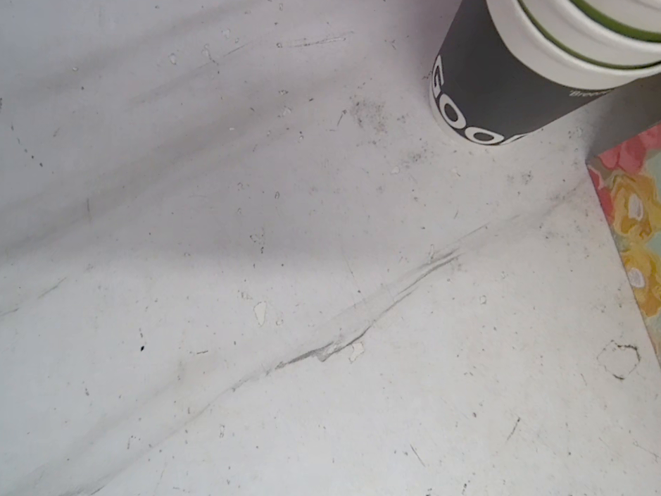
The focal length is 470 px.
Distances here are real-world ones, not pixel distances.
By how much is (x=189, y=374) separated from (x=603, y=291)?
0.237 m

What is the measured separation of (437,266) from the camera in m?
0.272

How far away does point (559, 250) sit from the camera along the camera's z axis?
284mm

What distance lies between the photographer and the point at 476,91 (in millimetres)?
229

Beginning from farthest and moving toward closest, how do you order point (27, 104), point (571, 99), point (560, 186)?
point (560, 186) → point (27, 104) → point (571, 99)

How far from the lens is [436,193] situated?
0.279 metres

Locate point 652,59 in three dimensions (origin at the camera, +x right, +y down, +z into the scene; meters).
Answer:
(0.107, -0.059, 0.171)

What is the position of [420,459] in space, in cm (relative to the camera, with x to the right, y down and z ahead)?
(4.7, 10.6, 25.5)

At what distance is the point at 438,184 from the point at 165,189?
0.154 metres

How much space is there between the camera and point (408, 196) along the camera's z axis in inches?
10.87

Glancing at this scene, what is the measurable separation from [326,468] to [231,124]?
18.4 centimetres

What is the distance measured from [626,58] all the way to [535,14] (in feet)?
0.107

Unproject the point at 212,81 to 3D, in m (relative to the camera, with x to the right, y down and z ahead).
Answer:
(-0.068, -0.088, 0.270)

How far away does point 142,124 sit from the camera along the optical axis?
261mm

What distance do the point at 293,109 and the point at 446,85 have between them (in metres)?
0.083

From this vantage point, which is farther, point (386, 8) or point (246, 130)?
point (386, 8)

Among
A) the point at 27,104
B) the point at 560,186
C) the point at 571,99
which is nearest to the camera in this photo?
the point at 571,99

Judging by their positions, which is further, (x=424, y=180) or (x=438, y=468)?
(x=424, y=180)

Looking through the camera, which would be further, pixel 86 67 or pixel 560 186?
pixel 560 186

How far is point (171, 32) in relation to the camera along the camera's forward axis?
0.271 metres

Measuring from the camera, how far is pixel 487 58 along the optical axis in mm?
208

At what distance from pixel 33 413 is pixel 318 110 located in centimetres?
21.6

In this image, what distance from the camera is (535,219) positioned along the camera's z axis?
11.20 inches
